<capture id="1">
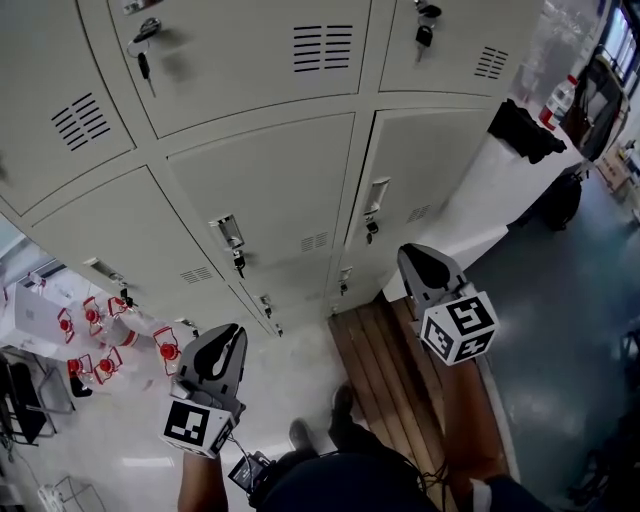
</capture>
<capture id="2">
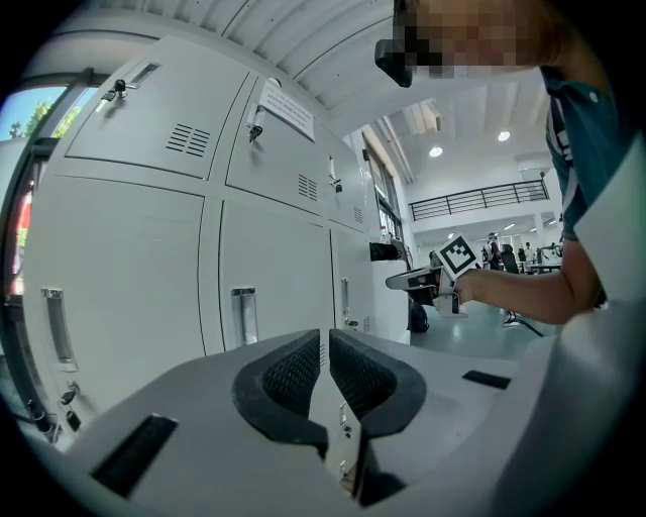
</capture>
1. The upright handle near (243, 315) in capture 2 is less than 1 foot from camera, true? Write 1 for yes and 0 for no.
1
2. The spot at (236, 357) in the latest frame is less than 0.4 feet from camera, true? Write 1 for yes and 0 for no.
1
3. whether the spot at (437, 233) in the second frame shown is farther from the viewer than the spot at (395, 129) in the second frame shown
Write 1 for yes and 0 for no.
1
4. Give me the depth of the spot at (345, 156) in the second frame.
2.1 feet
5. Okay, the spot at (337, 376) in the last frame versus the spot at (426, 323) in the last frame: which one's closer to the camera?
The spot at (337, 376) in the last frame
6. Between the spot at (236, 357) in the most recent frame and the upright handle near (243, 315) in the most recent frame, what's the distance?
0.6 feet
